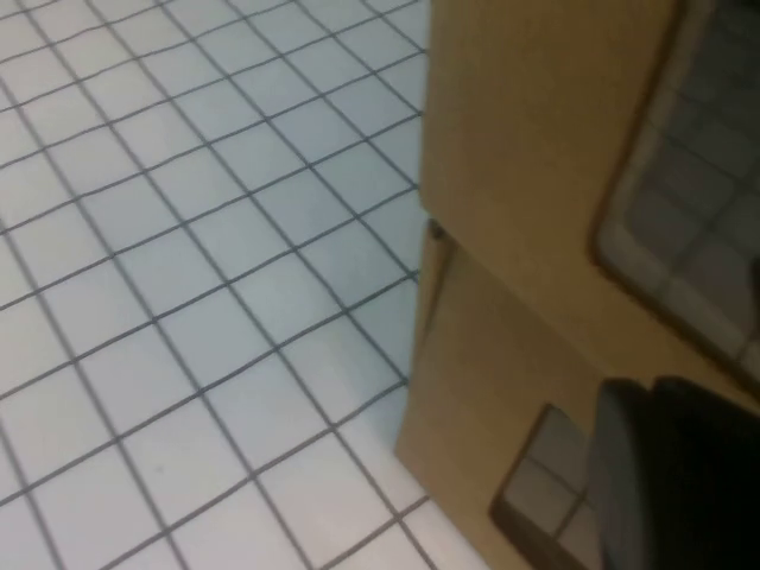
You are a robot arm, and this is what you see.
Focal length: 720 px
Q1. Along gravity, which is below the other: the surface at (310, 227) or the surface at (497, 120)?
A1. the surface at (310, 227)

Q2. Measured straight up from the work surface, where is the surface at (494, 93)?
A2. 21.6 cm

